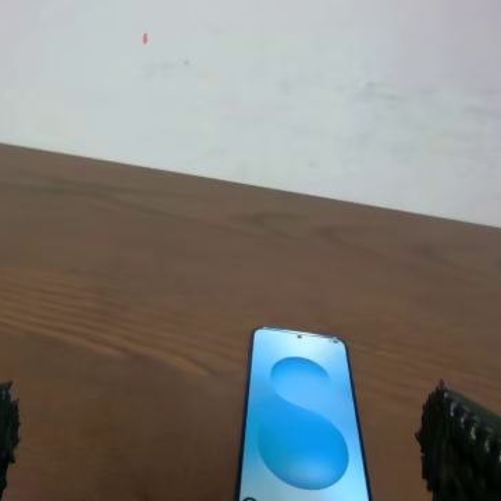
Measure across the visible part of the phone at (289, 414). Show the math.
Physical size ~ 7.5 cm
Opposite edges: (245, 414), (356, 414)
Size in pixels = 356 - 245 = 111 px
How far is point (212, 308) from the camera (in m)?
0.388
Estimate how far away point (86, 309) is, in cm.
36.9
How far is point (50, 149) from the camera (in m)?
0.643
